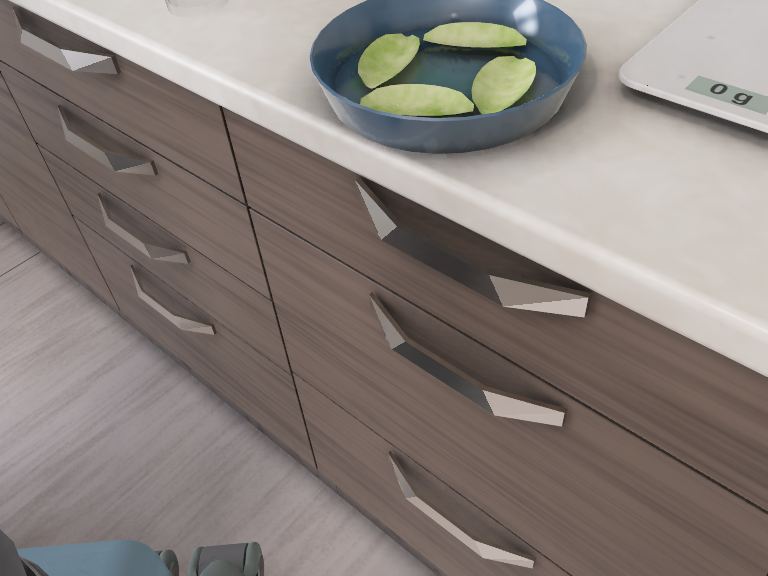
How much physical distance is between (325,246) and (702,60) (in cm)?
37.9

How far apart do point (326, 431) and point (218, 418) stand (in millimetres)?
477

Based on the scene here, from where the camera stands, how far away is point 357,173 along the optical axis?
574mm

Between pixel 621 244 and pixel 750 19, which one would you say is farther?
pixel 750 19

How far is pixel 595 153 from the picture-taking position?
516 mm

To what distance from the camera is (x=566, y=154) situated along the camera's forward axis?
0.517 metres

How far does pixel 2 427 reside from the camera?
148.7 centimetres

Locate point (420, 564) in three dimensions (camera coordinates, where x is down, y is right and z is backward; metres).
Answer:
(0.478, 0.063, -1.229)

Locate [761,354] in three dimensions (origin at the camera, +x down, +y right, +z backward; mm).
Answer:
(38, 215, -405)

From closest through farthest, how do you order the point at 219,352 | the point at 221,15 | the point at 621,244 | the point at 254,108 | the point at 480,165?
1. the point at 621,244
2. the point at 480,165
3. the point at 254,108
4. the point at 221,15
5. the point at 219,352

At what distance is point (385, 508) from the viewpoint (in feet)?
3.584

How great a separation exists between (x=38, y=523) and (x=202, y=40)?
1052 millimetres

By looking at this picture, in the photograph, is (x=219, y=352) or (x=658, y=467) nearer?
(x=658, y=467)

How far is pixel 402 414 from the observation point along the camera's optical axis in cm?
84.4

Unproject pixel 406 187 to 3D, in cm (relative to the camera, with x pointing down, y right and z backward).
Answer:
(-7.6, 1.7, -53.9)

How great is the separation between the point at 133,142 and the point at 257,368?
39.2 cm

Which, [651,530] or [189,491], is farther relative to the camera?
[189,491]

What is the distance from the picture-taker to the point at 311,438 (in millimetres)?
1137

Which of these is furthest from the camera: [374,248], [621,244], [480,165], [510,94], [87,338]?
[87,338]

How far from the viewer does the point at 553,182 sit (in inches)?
19.56

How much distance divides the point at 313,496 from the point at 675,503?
0.863m

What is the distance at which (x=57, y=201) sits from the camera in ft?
4.384
